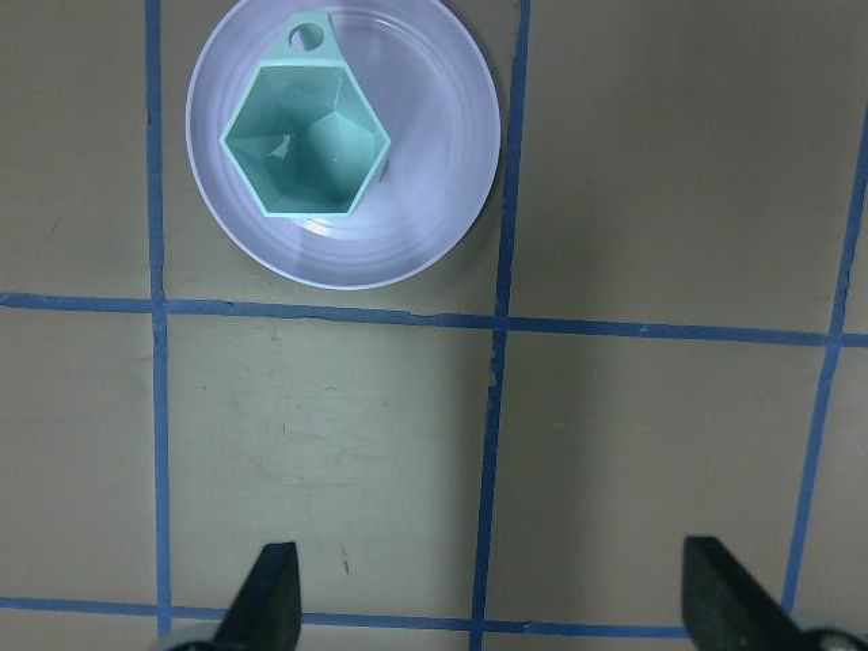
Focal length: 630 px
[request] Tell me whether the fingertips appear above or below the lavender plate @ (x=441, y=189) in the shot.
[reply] Below
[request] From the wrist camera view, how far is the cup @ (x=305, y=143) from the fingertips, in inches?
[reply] About 13.2in
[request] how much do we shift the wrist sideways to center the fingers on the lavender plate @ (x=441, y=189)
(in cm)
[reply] Left by 1.2cm
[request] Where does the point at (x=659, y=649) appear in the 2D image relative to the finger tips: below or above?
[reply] Below
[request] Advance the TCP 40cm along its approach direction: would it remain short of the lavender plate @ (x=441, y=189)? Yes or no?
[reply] No
